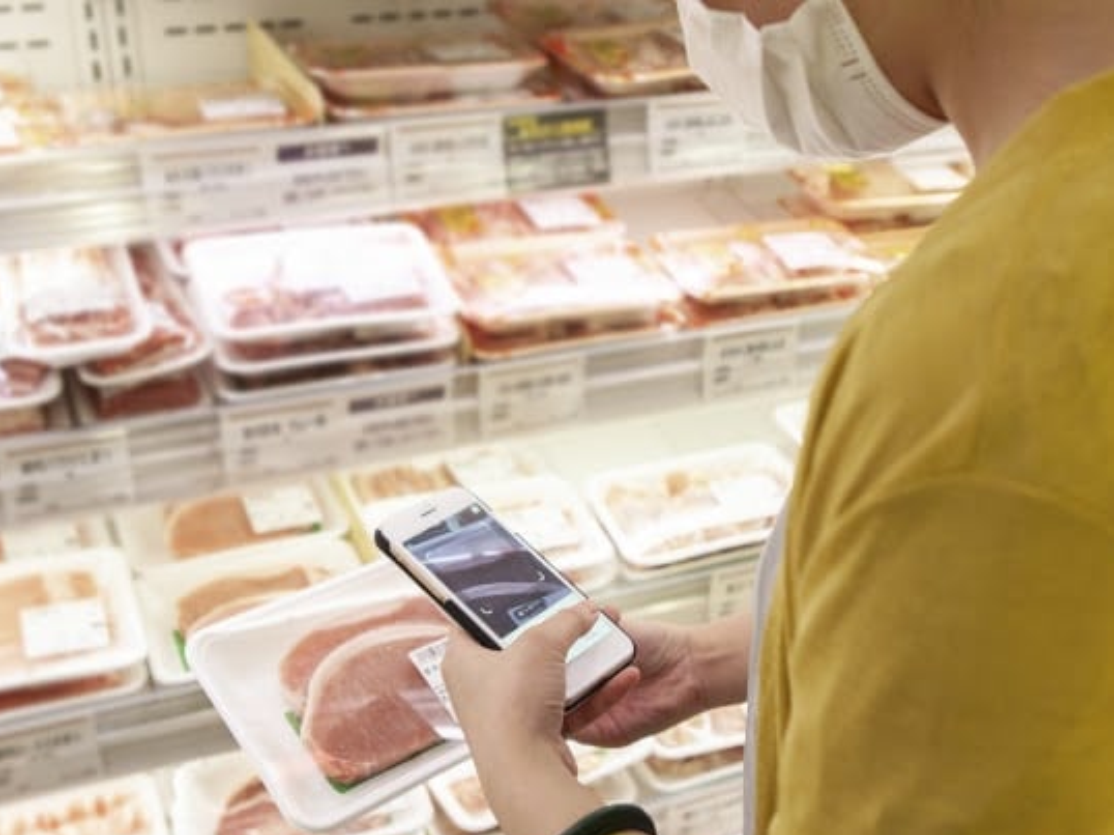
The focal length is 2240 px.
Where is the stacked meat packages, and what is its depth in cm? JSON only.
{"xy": [319, 305], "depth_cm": 179.2}
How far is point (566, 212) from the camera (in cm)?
205.9
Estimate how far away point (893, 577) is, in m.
1.117
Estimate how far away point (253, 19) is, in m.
1.875
